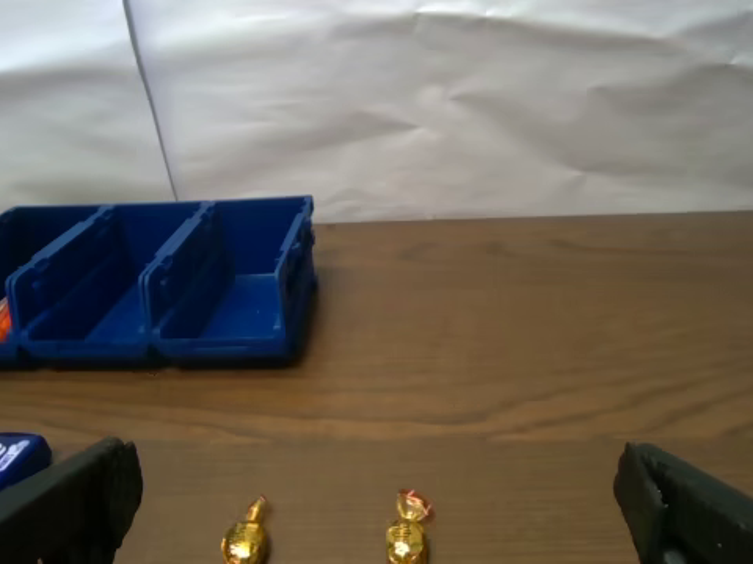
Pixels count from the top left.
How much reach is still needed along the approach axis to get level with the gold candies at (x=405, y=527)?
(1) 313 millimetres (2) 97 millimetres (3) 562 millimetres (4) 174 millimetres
(2)
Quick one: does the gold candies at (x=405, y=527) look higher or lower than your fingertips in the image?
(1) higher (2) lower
(2)
